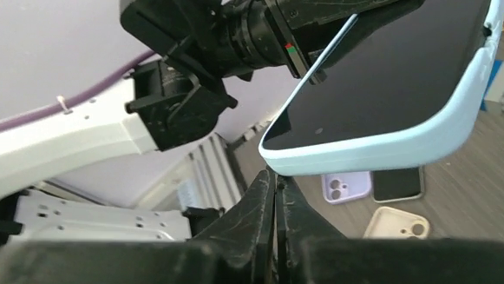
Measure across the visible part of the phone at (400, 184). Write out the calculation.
True span: about 7.0 cm
Opposite edges: (372, 187), (423, 183)
Apparent span = sqrt((423 - 372)^2 + (187 - 183)^2) = 51 px
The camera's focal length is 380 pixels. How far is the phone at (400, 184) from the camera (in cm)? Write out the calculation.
Distance from the camera = focal length * true span / apparent span = 380 * 7.0 / 51 = 52.2 cm
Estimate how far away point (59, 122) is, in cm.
31.7
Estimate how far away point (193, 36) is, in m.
0.284
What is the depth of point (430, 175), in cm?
51.5
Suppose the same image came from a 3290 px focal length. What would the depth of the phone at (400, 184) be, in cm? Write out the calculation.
Distance from the camera = focal length * true span / apparent span = 3290 * 7.0 / 51 = 451.6 cm
